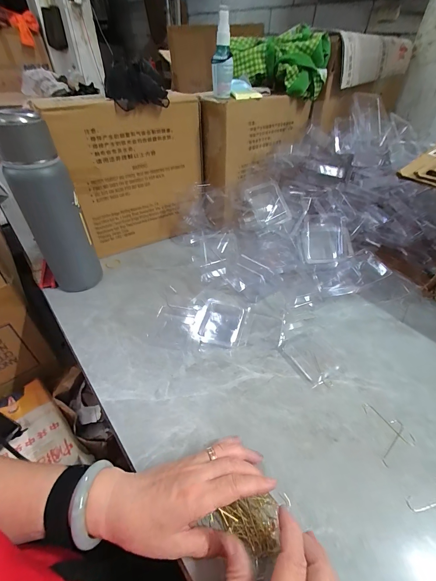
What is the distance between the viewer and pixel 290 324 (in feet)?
1.49

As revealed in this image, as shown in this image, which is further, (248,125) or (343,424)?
(248,125)

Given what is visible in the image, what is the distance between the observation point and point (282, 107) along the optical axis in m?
0.61

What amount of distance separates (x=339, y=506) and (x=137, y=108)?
62.5 cm

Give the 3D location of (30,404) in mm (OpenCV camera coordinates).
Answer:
(-441, 270, 639)

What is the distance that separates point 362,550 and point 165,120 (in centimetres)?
65.8

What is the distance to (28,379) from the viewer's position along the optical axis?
0.69m

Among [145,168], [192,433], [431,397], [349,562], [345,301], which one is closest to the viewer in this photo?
[349,562]

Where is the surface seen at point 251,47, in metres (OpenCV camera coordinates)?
(0.071, -0.505, 0.586)

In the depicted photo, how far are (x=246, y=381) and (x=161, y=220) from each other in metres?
0.42

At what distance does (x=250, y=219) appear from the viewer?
2.076 ft

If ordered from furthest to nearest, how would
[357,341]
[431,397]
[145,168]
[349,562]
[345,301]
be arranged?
[145,168], [345,301], [357,341], [431,397], [349,562]

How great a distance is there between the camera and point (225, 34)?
481 mm

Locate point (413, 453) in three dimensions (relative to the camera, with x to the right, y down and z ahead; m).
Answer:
(0.231, 0.193, 0.305)

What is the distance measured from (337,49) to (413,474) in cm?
77.8

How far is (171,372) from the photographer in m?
0.38

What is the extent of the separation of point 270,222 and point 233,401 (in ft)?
1.29

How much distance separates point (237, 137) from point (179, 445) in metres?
0.56

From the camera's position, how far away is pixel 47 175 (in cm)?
39.3

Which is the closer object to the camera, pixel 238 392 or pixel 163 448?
pixel 163 448

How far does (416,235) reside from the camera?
584 millimetres

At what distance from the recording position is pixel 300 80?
1.911 feet

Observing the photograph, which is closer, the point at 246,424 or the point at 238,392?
the point at 246,424
